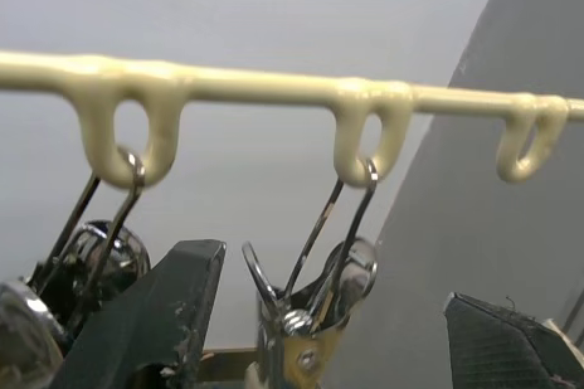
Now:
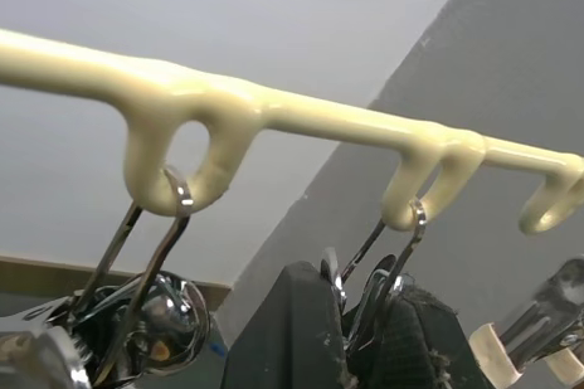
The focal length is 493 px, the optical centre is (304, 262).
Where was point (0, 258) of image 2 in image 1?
hidden
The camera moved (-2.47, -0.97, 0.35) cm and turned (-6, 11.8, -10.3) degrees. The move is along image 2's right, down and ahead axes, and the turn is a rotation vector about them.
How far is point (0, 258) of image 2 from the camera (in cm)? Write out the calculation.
Same point in image 1: hidden, so can't triangulate
Depth by eye ≈ 81.5 cm
